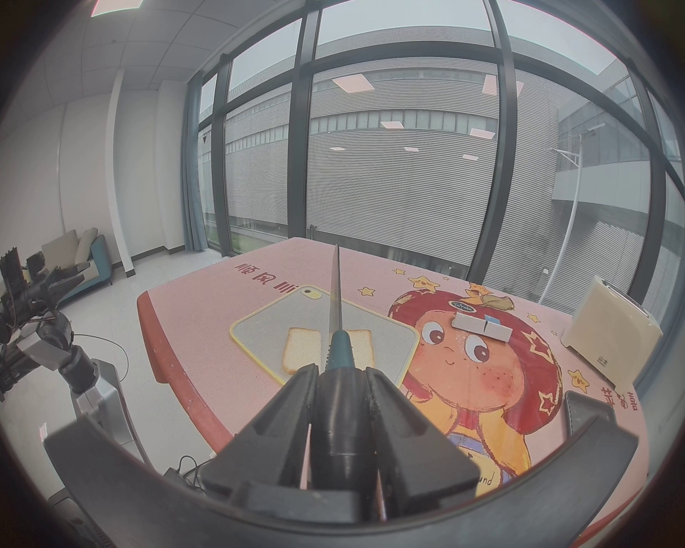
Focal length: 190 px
[request] Looking at this photo, what's the depth of the spot at (397, 201) in millimetres?
[reply] 1200
[request] camera distance: the spot at (177, 319) less than the spot at (207, 273)?
[reply] Yes.
[request] For the spot at (442, 190) and the spot at (458, 350), whose distance to the camera is larger?
[reply] spot at (442, 190)
[request] How far apart, point to point, are the spot at (207, 273) and the spot at (397, 201) in millimetres?
[reply] 1182
[request] How far would I have to move to get from the spot at (442, 190) to the spot at (458, 350) in a straight line in millimetres?
[reply] 1110
[request] From the camera's point of view, how much farther is the spot at (250, 197) than the spot at (285, 368) in millimetres?
[reply] 1693
[request] Distance between the spot at (285, 368) and the spot at (250, 197) please
Give it in millimetres.
[reply] 2177
